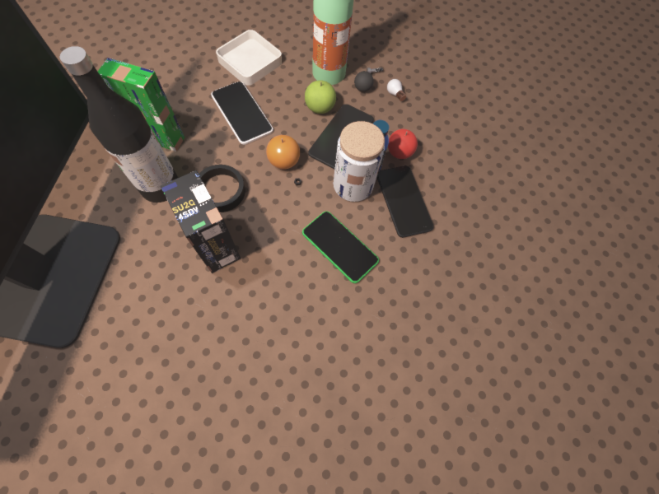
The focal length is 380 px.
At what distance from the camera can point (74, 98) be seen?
2.080 feet

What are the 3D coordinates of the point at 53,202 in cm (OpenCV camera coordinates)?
(-51.9, -8.3, 72.3)

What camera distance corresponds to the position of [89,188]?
0.74m

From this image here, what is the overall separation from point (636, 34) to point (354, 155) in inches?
36.44

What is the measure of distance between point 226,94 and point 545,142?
0.70 metres

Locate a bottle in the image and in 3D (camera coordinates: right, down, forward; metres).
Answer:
[121, 128], at (-0.301, -0.171, 0.557)

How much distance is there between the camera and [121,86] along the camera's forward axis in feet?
2.10

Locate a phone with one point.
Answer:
(242, 113)

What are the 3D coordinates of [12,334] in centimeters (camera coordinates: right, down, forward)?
(-51.0, 14.1, 61.9)

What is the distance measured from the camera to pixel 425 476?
0.58m

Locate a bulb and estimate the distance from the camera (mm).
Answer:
(396, 89), 843 mm

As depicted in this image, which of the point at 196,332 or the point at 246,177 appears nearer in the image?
the point at 196,332

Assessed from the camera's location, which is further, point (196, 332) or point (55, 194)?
point (55, 194)

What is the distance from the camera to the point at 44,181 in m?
0.60

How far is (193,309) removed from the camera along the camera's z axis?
659 mm

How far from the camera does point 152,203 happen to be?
0.73 meters

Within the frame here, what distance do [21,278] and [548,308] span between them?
887 millimetres

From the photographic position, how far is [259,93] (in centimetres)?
85.1

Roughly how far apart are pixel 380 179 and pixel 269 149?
226 millimetres

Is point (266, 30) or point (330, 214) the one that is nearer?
point (330, 214)
